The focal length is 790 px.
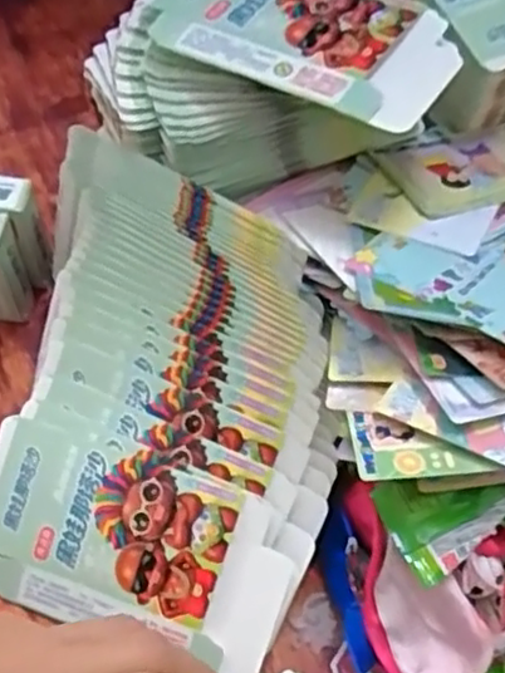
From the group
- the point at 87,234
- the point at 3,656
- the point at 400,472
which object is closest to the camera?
the point at 3,656

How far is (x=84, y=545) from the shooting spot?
348mm

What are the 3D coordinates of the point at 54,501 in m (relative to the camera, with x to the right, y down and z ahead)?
(-0.092, 0.077, 0.355)

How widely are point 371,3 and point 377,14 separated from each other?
0.033 ft

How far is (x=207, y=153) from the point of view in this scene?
394 millimetres

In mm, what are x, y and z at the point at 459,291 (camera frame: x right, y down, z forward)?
(88, -17, 355)

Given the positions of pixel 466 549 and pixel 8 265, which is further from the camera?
pixel 8 265

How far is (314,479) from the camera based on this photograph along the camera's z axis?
1.158 ft

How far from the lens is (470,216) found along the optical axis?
0.396 meters

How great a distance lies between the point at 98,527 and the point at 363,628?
126 millimetres

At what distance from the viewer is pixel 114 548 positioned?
1.138 ft

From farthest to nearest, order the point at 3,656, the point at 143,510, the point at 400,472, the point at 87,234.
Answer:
the point at 87,234
the point at 143,510
the point at 400,472
the point at 3,656

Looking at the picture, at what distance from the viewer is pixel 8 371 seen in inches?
16.54

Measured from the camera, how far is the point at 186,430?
35.9cm

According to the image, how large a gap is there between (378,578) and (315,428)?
0.072 m

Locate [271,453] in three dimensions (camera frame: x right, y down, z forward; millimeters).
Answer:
(9, 53, 353)

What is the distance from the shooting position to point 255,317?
14.35 inches

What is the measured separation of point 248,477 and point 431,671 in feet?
0.375

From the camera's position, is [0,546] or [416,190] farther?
[416,190]

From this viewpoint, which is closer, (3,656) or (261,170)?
(3,656)

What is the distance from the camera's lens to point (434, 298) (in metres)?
0.348

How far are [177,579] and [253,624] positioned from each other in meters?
0.039

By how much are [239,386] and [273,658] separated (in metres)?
0.125
